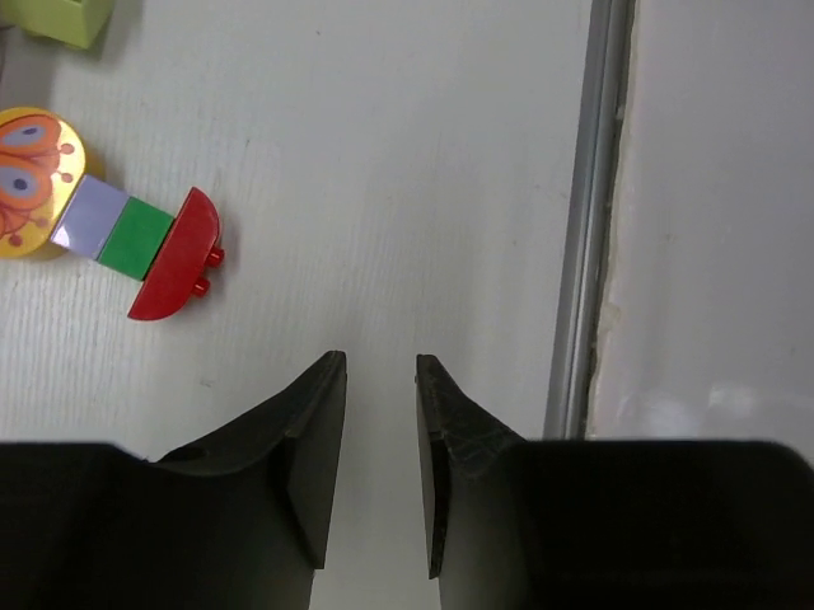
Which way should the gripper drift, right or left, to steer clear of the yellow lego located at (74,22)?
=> right
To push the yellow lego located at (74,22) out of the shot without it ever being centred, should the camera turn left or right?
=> right
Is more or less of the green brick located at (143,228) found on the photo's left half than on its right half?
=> more
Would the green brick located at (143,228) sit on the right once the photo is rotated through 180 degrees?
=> yes
